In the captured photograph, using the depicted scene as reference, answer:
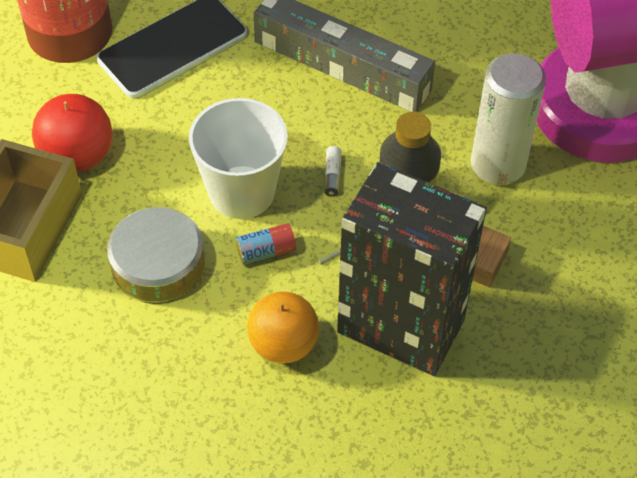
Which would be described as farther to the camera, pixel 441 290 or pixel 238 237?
pixel 238 237

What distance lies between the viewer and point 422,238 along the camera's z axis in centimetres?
100.7

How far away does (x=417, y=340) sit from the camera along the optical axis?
1106 mm

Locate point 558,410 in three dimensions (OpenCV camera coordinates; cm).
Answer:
(20.4, 14.6, 112.4)

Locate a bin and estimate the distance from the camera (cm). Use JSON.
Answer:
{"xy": [22, 201], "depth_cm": 123.6}

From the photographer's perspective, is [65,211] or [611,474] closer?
[611,474]

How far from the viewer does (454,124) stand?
51.04 inches

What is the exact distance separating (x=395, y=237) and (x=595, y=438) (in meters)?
0.263

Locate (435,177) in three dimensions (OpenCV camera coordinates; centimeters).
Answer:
(10.4, -5.5, 116.6)

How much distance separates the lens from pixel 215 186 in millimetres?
1185

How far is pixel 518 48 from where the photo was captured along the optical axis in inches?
53.27

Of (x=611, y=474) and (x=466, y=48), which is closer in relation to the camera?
(x=611, y=474)

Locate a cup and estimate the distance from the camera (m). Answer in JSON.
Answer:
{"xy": [239, 150], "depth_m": 1.244}

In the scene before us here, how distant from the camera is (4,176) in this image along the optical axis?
4.010ft

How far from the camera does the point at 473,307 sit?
118.0 centimetres

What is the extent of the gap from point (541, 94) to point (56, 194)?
43.9 centimetres

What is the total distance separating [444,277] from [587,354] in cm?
21.1

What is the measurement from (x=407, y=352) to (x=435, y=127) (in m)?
0.266

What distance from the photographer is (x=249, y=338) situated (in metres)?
1.126
